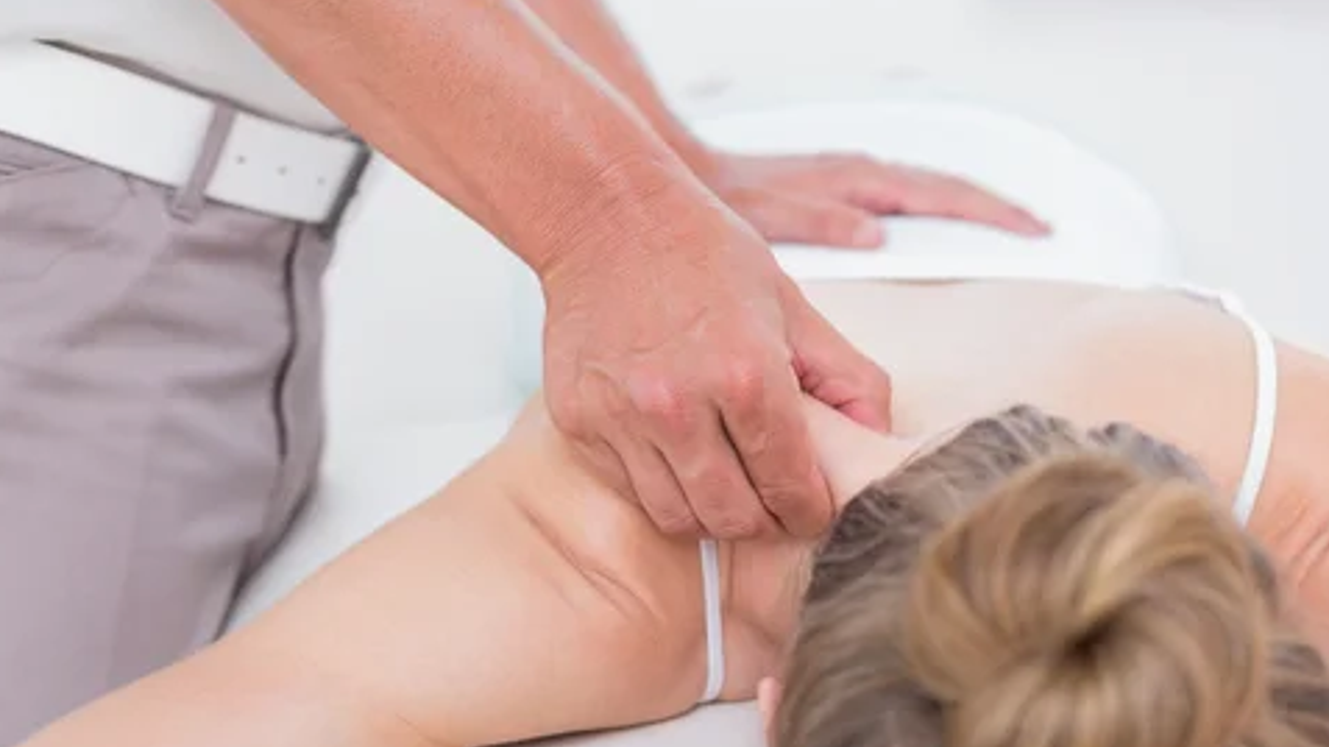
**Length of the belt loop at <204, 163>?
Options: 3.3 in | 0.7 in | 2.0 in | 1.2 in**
2.0 in

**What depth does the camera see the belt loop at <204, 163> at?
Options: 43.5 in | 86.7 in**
43.5 in

